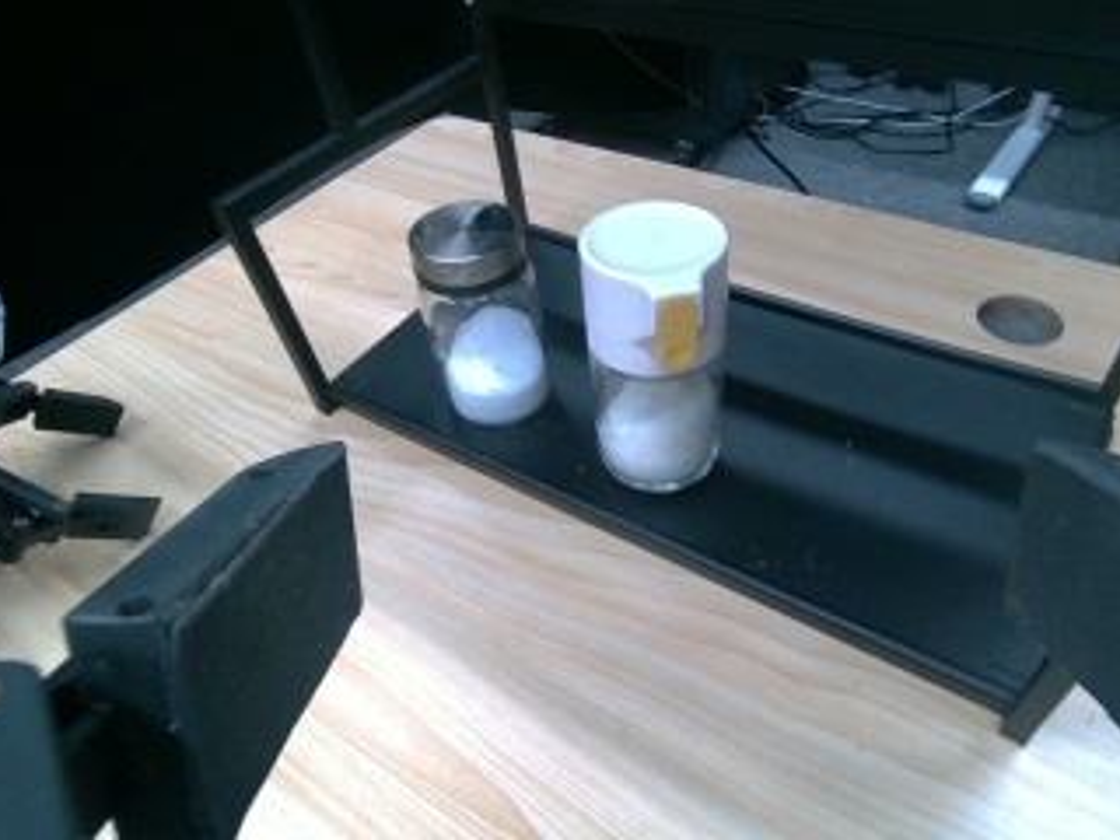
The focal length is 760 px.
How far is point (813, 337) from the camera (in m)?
0.451
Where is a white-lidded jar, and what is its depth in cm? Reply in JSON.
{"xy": [652, 246], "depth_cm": 29.6}
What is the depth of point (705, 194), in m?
0.602
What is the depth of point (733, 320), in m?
0.469
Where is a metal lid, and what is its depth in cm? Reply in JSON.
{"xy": [467, 239], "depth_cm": 35.3}
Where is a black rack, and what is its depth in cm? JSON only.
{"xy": [848, 516], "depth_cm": 35.8}
